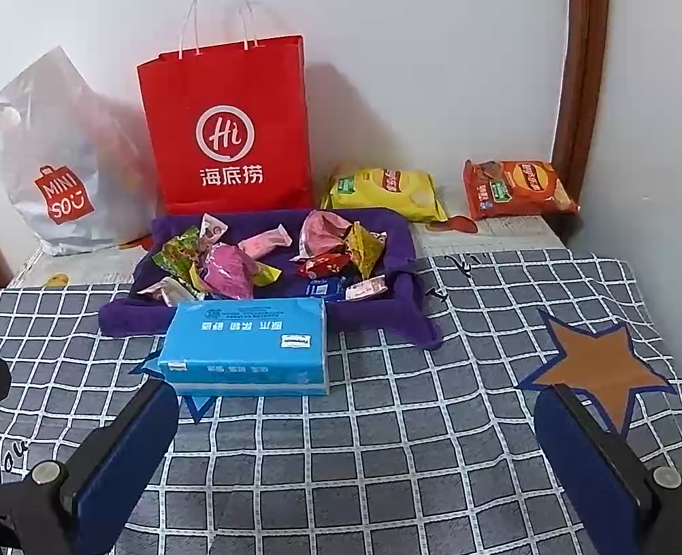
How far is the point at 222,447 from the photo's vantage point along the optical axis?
1.129 ft

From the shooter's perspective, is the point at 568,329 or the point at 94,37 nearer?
the point at 568,329

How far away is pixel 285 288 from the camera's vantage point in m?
0.51

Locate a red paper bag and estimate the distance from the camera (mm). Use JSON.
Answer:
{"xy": [230, 127], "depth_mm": 539}

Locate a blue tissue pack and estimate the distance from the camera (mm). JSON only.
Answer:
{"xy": [247, 346], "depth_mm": 368}

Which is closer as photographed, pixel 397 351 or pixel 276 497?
pixel 276 497

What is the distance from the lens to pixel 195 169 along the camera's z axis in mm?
575

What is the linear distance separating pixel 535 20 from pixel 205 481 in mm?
794

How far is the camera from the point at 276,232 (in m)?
0.58

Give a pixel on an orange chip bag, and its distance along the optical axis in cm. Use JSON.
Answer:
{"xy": [519, 188], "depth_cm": 64.4}

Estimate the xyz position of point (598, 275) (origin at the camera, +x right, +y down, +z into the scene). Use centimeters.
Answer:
(36.8, 0.0, 52.1)

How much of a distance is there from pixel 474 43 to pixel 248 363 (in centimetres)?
59.8

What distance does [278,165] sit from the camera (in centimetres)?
57.6

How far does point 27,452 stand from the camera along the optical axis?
1.020 feet

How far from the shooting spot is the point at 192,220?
1.946ft

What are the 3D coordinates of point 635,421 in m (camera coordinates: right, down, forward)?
(0.290, 0.147, 0.324)

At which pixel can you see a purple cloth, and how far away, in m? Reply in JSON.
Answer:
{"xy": [131, 314], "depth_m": 0.436}

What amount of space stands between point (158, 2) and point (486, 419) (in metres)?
0.72

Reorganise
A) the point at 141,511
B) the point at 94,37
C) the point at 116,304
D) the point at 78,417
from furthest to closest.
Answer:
the point at 94,37 → the point at 116,304 → the point at 78,417 → the point at 141,511

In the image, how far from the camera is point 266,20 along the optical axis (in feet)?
1.82

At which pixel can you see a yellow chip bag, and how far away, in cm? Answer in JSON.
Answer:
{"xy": [386, 192], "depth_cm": 63.2}

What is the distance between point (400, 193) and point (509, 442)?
416 mm
